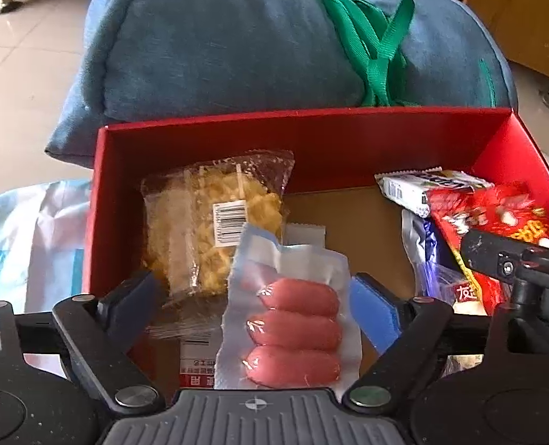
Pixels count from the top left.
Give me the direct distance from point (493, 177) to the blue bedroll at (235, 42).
21.1 cm.
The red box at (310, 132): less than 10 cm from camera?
No.
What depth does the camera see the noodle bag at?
19.9 cm.
